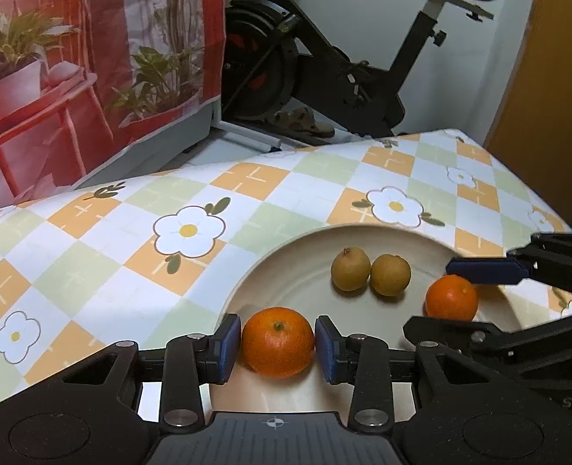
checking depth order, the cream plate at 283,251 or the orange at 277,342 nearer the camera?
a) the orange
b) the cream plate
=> a
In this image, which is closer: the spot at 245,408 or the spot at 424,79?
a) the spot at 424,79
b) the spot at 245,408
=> b
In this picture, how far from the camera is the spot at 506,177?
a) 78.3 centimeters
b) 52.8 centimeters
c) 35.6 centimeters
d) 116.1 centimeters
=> c
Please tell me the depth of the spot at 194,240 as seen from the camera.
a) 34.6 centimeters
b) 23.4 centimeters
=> b
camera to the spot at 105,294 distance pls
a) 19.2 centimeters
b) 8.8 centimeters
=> a
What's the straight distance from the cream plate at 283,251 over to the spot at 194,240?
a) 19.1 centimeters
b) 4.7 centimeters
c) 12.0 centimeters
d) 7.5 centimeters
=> d
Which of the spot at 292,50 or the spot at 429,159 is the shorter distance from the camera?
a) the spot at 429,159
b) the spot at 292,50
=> a
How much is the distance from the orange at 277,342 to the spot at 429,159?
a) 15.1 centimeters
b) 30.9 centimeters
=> b
